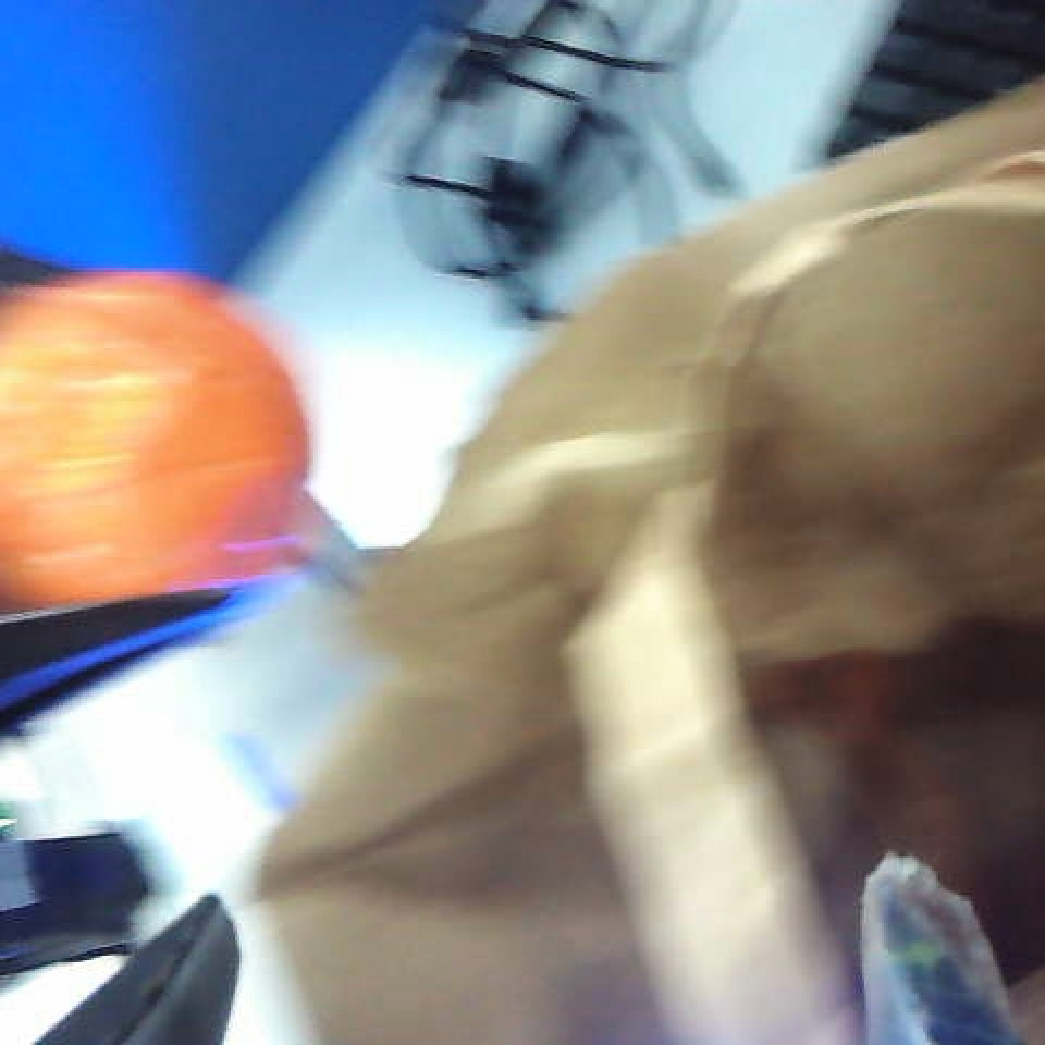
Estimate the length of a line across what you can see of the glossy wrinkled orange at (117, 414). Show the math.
True size ~ 6.1 cm
Edge pixels: (110, 276), (128, 595)
Size in pixels = sqrt((128 - 110)**2 + (595 - 276)**2) = 320 px
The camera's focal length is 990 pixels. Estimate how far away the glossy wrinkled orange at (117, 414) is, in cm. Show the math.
Distance = focal length * true size / size in pixels = 990 * 6.1 / 320 = 18.9 cm
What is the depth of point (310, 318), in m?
0.570
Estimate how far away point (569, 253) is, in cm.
50.9
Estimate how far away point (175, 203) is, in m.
0.523
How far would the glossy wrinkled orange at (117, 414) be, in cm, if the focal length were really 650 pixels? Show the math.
Distance = focal length * true size / size in pixels = 650 * 6.1 / 320 = 12.4 cm
